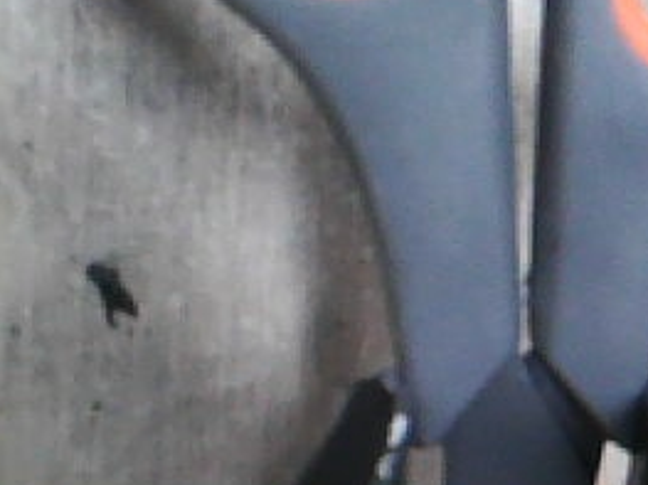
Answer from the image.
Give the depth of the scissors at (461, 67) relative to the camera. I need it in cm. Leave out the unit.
10.4

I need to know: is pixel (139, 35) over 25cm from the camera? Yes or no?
No.

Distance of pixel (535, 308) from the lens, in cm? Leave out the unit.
11.2

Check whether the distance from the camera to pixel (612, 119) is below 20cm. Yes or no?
Yes.

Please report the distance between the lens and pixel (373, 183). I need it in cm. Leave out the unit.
10.7

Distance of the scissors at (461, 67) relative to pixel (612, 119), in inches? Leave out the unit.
0.6

